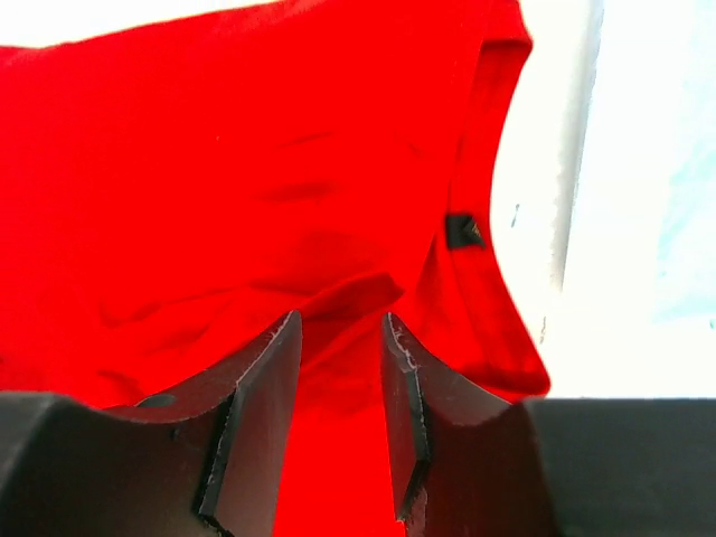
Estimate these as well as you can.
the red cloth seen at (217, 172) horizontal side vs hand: left
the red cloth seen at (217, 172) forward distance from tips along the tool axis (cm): 8.1
